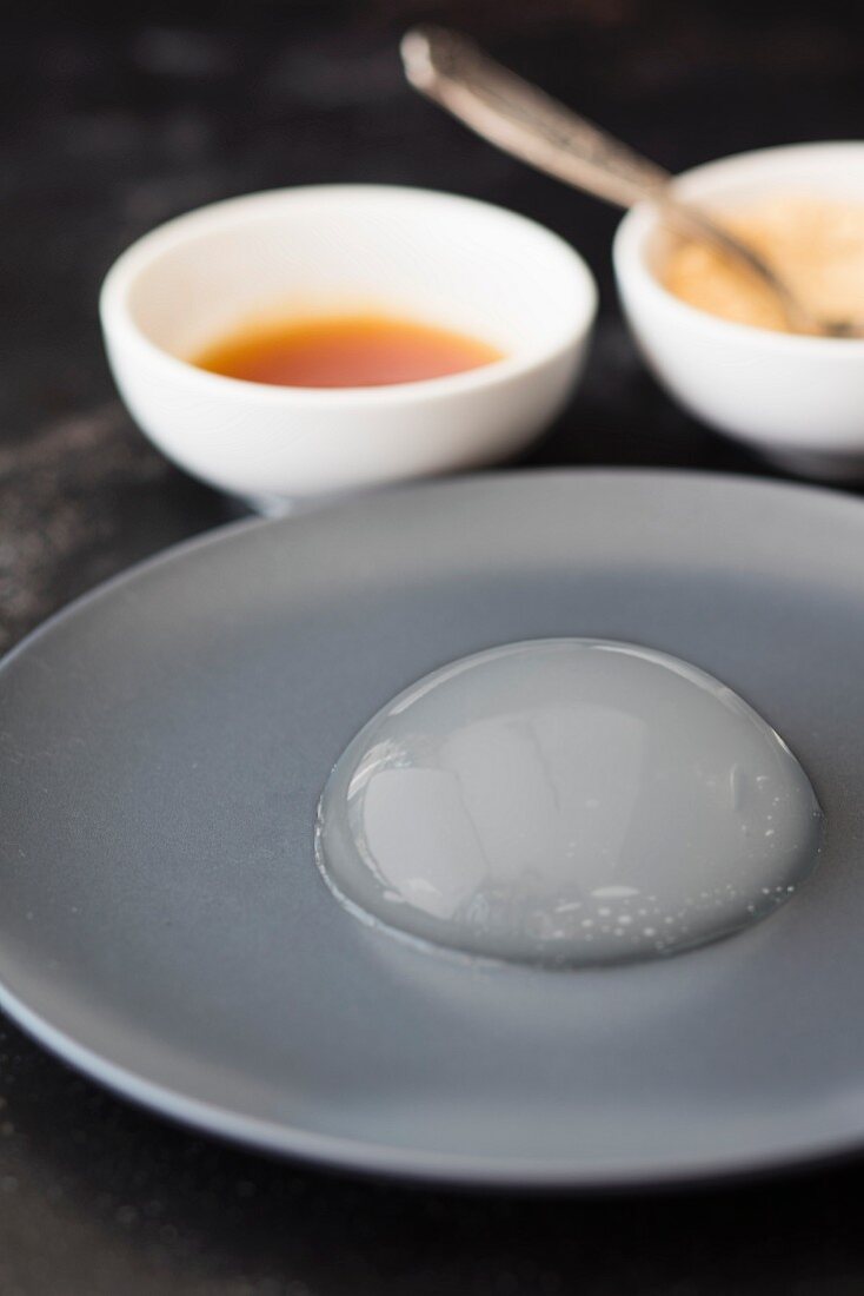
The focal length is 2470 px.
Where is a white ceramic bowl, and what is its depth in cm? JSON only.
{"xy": [346, 275], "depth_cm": 51.1}
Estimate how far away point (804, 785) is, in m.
0.389
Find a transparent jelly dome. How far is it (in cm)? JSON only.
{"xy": [565, 806], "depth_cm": 37.4}
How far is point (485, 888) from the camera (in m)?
0.369
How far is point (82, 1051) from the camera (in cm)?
34.7
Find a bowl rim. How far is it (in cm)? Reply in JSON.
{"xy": [336, 397], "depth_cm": 44.3}
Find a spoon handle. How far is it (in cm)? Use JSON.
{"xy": [569, 147], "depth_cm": 52.1}
